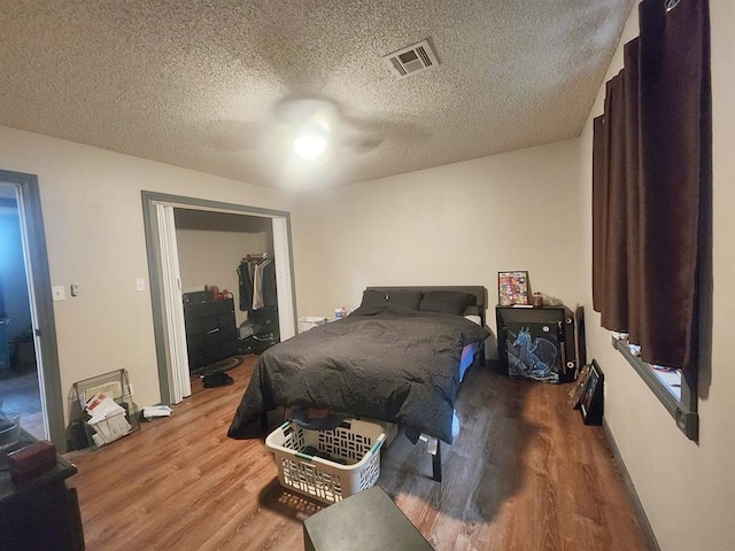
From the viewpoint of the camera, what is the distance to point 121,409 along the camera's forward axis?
2.47 metres

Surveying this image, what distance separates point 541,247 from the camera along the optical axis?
3289 millimetres

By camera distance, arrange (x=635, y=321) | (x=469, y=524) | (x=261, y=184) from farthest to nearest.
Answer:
(x=261, y=184) → (x=469, y=524) → (x=635, y=321)

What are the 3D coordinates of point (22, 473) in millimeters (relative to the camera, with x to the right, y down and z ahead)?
(-1303, 748, 1162)

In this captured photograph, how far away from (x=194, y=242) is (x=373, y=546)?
482 cm

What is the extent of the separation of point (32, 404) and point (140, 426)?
5.69ft

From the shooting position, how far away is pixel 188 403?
3029 mm

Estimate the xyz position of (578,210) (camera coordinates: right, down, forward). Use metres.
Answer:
(2.11, -0.65, 3.08)

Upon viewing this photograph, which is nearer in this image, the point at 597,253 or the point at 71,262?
the point at 597,253

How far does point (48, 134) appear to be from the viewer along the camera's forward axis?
229cm

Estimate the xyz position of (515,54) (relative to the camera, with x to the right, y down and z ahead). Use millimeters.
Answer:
(803, -1203, 1674)

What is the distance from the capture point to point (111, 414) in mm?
2396

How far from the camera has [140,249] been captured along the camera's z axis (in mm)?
2854

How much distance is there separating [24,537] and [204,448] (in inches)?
44.9

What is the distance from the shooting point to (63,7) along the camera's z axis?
1.23 metres

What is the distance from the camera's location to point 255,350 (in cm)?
470

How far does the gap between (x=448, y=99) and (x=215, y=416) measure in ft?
10.4

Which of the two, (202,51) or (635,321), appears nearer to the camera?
(635,321)

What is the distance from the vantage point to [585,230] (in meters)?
2.75

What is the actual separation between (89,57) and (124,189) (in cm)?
151

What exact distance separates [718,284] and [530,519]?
134cm

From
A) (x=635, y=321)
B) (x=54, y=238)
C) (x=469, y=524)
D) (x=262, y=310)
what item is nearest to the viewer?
(x=635, y=321)
